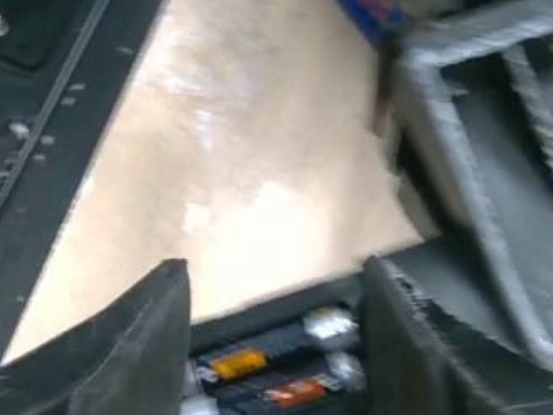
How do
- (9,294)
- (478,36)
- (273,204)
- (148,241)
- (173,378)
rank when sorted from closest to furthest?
(173,378)
(478,36)
(9,294)
(148,241)
(273,204)

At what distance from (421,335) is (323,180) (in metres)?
0.35

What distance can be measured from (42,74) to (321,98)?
0.19 m

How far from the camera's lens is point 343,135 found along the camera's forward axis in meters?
0.46

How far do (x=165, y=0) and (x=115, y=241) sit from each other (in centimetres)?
17.6

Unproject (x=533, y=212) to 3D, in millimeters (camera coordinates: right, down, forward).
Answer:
(57, 1, 146)

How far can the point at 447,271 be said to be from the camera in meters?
0.15

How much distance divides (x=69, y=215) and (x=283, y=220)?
0.430 feet

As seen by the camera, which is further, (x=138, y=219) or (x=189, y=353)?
(x=138, y=219)

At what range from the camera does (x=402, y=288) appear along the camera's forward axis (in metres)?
0.12

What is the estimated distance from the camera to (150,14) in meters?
0.45

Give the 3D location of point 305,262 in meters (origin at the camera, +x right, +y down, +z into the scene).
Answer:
(0.018, 0.035, 0.421)

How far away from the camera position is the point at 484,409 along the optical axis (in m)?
0.07

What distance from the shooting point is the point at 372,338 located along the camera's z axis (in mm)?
139

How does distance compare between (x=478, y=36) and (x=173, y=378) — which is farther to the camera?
(x=478, y=36)

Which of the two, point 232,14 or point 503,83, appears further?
point 232,14

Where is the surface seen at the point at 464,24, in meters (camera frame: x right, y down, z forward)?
(0.043, -0.042, 0.149)

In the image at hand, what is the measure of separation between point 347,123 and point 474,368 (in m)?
0.39

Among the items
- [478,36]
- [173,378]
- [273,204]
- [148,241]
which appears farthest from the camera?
[273,204]

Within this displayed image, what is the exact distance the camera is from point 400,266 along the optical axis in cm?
15.4

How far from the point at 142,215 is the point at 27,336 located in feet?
0.31

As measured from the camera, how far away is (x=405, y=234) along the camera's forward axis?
450mm

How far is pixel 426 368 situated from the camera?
8.8 cm
